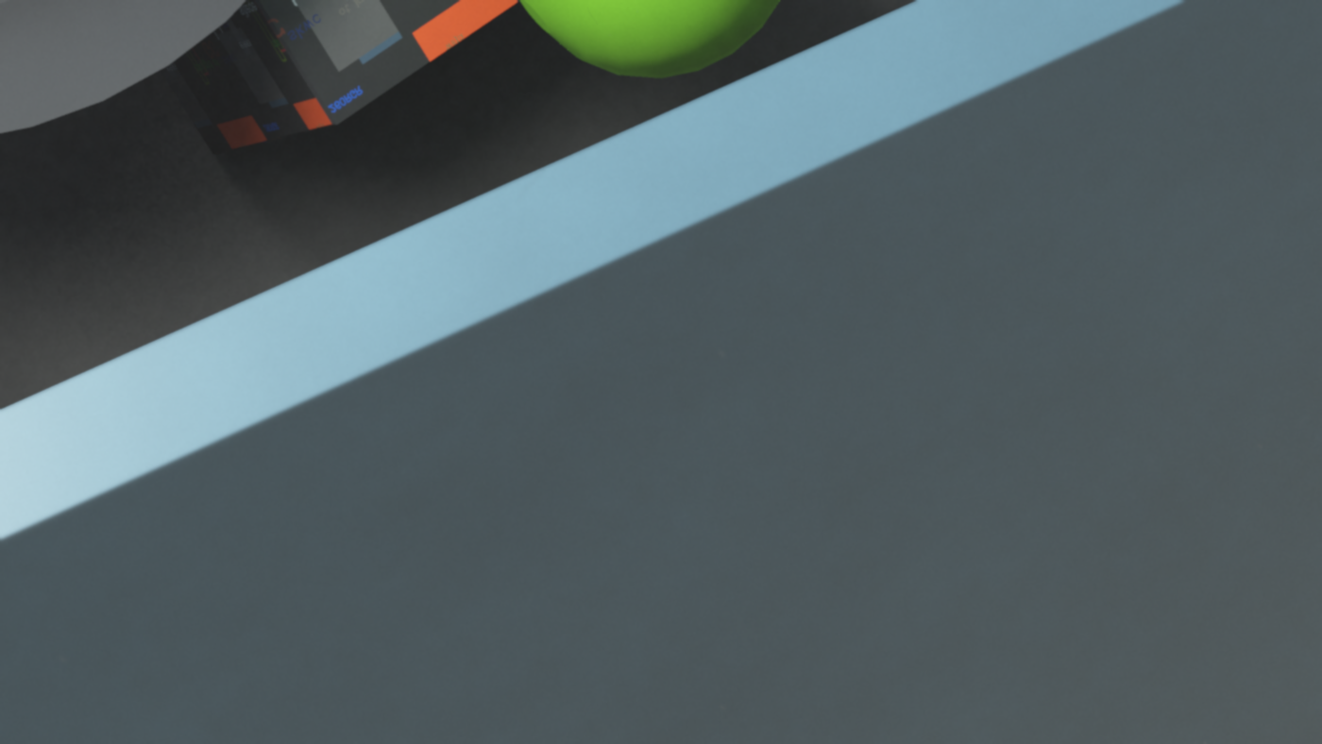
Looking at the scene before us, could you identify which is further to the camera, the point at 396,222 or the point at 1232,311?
the point at 396,222

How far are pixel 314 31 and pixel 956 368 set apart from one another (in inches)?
16.49

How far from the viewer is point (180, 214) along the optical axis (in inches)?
47.61

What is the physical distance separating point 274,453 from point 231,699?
63mm

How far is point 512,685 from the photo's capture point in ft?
2.456

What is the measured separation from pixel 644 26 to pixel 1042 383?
1.157 feet

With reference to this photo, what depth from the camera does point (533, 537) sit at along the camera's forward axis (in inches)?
28.12

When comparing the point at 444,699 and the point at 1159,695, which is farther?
the point at 1159,695

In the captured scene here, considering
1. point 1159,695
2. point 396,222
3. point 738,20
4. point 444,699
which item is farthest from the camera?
point 396,222

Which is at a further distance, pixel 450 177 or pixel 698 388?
pixel 450 177

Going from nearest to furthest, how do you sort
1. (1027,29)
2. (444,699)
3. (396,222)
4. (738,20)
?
(1027,29)
(444,699)
(738,20)
(396,222)

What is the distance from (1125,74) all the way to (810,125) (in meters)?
0.054

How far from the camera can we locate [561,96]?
1230mm

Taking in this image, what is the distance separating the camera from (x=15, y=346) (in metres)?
1.186

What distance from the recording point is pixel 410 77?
48.58 inches

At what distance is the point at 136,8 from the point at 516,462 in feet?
1.411

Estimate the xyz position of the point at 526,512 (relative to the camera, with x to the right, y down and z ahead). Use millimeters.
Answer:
(-21, 22, 707)

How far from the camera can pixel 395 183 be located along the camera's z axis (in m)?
1.214

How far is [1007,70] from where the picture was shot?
68.2cm

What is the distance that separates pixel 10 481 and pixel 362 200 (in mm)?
571

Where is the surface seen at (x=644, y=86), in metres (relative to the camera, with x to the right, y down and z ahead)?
(-0.005, -0.079, 1.231)

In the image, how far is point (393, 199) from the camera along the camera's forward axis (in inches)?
47.68

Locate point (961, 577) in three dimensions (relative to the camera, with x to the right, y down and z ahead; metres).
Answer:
(0.054, 0.037, 0.802)
